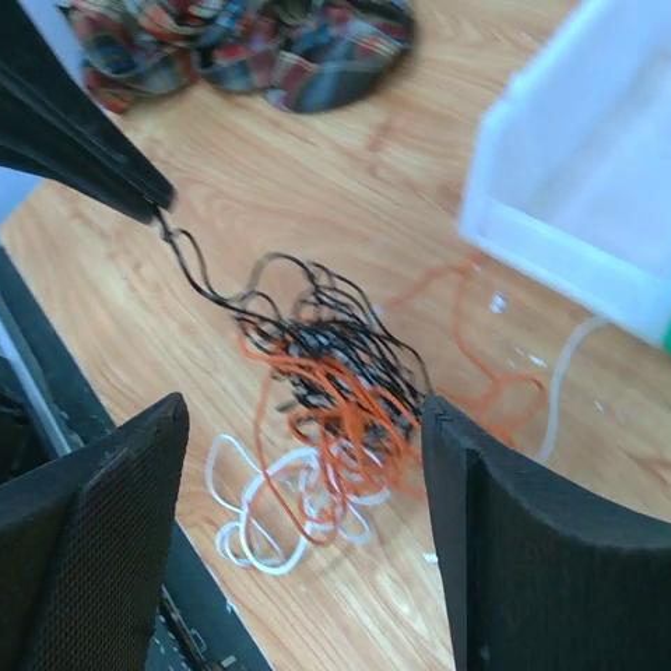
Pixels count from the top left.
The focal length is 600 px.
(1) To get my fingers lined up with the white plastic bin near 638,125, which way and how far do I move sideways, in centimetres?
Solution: Right 18.3 centimetres
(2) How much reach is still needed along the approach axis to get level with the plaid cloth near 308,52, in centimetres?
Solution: 40.0 centimetres
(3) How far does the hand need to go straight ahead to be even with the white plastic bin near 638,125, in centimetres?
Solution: 23.3 centimetres
